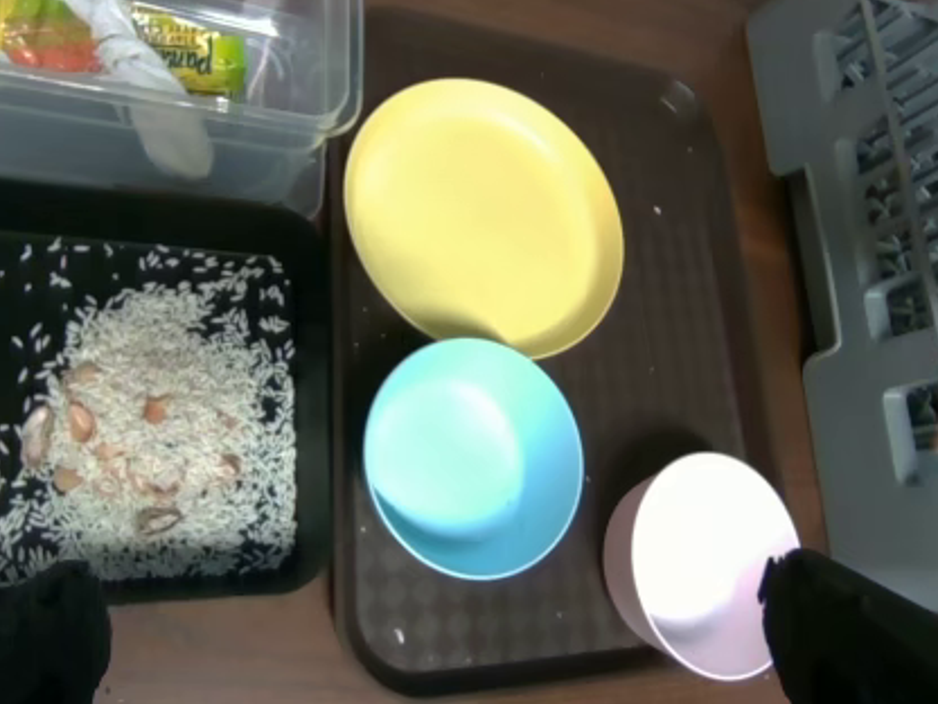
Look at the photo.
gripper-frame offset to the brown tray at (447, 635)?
right 0.9 centimetres, down 23.4 centimetres and forward 20.1 centimetres
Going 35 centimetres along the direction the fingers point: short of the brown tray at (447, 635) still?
no
